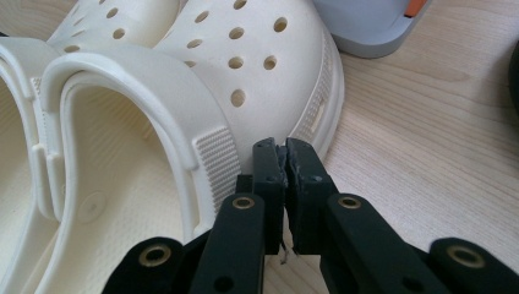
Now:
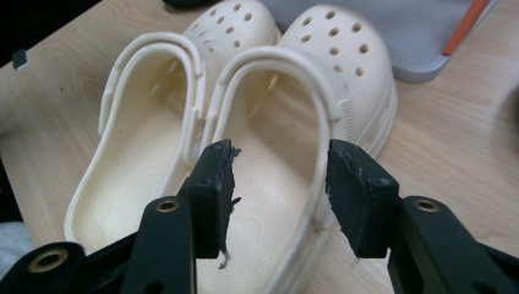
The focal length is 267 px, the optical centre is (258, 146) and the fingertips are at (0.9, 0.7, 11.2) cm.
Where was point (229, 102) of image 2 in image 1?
[69, 136]
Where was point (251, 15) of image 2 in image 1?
out of view
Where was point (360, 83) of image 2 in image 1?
[266, 83]
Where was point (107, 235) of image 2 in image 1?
out of view
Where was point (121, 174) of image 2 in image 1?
out of view
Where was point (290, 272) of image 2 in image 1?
out of view
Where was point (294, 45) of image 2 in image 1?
[183, 30]
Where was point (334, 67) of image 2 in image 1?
[229, 62]
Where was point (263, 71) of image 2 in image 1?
[98, 88]
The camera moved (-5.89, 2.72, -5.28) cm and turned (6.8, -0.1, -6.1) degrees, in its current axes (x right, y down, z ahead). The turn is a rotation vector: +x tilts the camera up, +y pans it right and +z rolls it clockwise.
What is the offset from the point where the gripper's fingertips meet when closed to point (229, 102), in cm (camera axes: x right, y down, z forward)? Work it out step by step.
Same point in image 1: (69, 136)
Lens distortion: small
Corrected for the turn = (69, 136) rotated by (-6.8, 0.1, 6.1) degrees = (70, 148)
Parallax in x = 70 − 229 = -159 px
Pixels from centre = 70 − 258 = -188 px
Depth = (focal length × move right − pixels from centre × move ahead) / parallax = (267 × (-5.89) − (-188) × (-5.28)) / (-159) = (-1572.63 − 992.64) / (-159) = -2565.27 / (-159) = 16.1 cm
Right of the camera = (x − centre x) × depth / focal length = (229 − 258) × 16.1 / 267 = -1.7 cm
Down from the camera = (y − centre y) × depth / focal length = (102 − 146) × 16.1 / 267 = -2.7 cm
Offset = (right, down, depth) − fingertips = (-1.7, -2.7, 16.1) − (0.9, 0.7, 11.2) = (-2.6, -3.4, 4.9) cm
Between the fingers? no
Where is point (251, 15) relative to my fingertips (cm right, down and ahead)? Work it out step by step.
Same point in image 1: out of view, so can't triangulate
Depth ≈ 23.4 cm
Right of the camera = (x − centre x) × depth / focal length = (251 − 258) × 23.4 / 267 = -0.6 cm
Down from the camera = (y − centre y) × depth / focal length = (15 − 146) × 23.4 / 267 = -11.5 cm
Offset = (right, down, depth) − fingertips = (-0.6, -11.5, 23.4) − (0.9, 0.7, 11.2) = (-1.5, -12.2, 12.2) cm
Between the fingers? no
